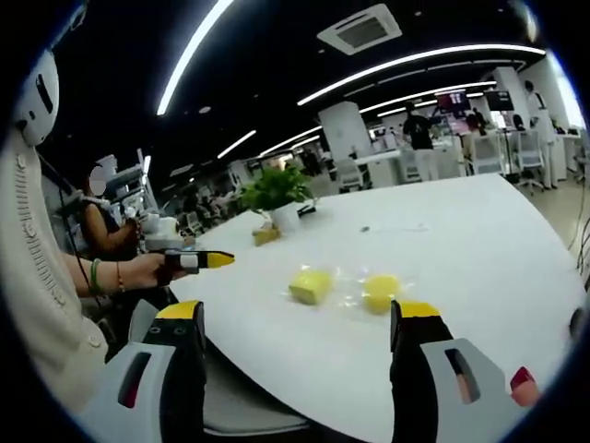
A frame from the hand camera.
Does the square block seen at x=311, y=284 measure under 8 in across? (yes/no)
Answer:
yes
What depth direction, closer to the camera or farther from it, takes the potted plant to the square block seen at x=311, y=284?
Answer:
closer
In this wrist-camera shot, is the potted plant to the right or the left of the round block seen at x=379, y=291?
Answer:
left
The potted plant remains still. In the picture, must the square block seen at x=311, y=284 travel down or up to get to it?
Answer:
up
